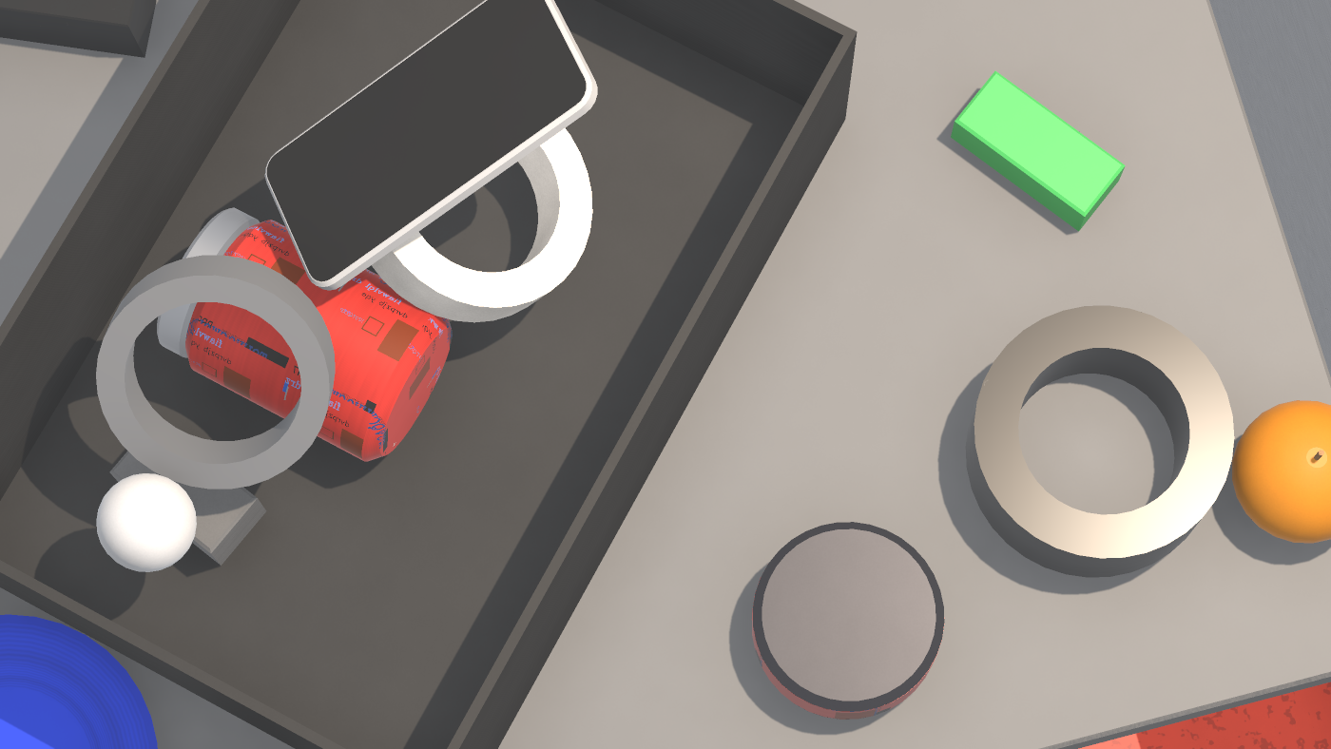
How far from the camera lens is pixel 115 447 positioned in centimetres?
144.7

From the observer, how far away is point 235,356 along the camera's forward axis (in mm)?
1390

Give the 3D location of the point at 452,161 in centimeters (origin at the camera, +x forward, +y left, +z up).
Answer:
(134.3, 9.1, 9.1)

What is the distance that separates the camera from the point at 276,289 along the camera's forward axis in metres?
1.342

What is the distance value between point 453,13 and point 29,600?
340 millimetres

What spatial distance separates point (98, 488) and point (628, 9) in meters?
0.332

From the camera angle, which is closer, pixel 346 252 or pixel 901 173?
pixel 346 252

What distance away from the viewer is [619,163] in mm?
1476

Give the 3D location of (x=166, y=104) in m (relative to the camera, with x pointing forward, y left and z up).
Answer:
(1.388, 0.220, 0.119)

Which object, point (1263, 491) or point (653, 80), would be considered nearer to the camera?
point (1263, 491)

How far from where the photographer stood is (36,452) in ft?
4.746

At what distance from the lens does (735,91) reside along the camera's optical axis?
1.484 m

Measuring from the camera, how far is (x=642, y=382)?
1.451m

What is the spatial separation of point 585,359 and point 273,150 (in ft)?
0.587

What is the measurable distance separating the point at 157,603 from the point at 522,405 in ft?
0.619

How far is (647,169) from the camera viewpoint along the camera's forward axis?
4.839ft

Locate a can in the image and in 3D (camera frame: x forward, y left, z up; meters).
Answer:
(847,620), at (1.391, -0.080, -0.109)
